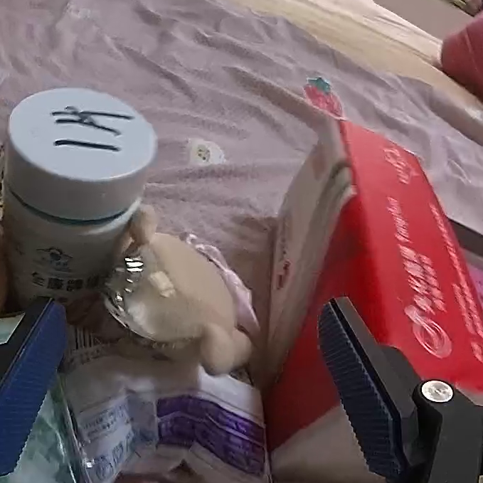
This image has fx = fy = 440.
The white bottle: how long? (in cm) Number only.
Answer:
7.6
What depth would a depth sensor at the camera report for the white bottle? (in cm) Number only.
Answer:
12.8
